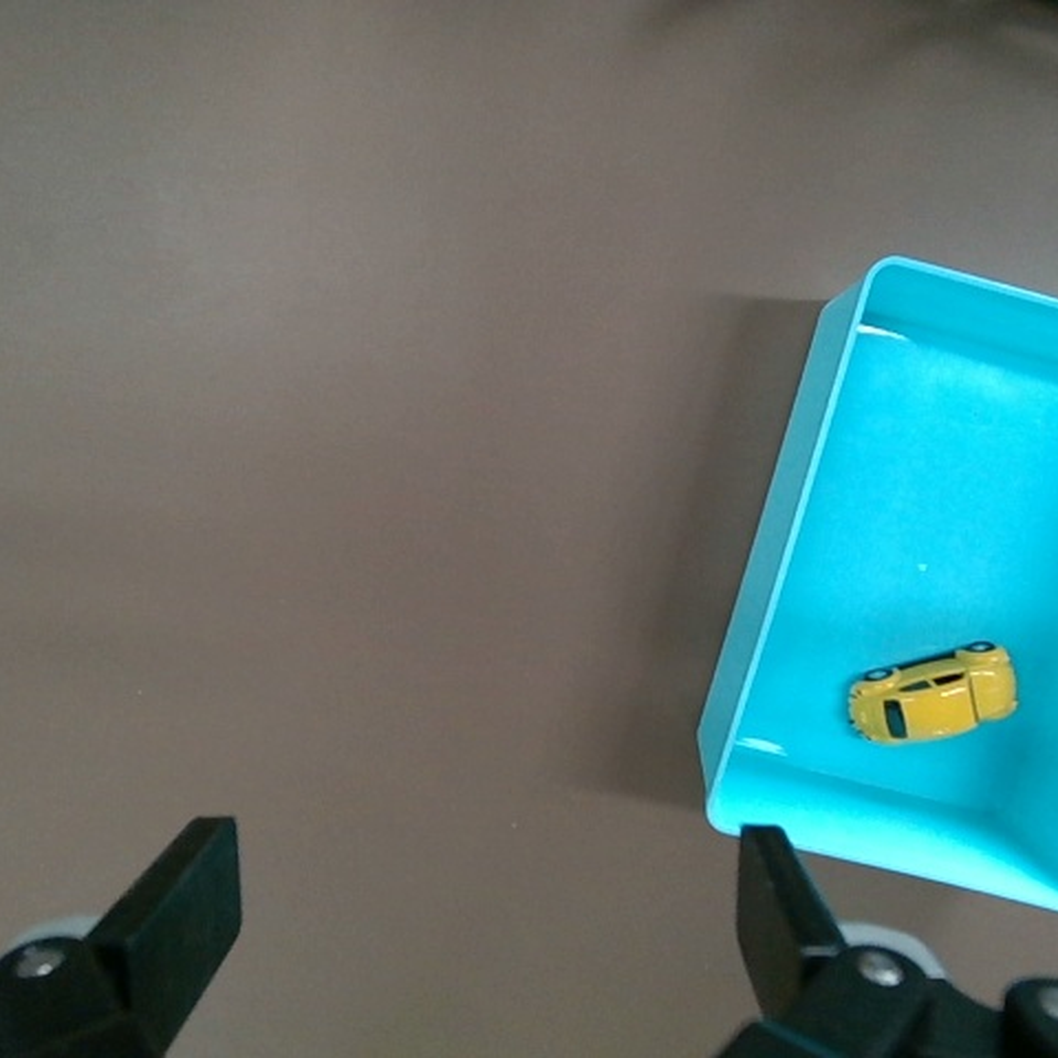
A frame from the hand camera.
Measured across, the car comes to 49 mm.
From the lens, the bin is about 465 mm away.
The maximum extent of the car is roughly 104 mm.
